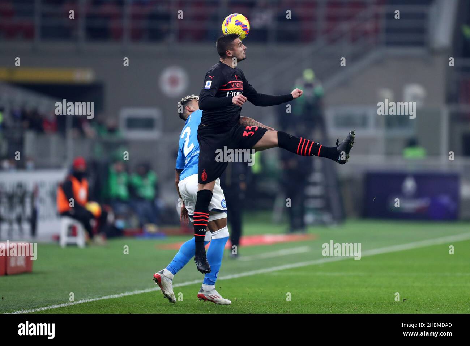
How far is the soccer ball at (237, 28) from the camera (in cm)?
813.3
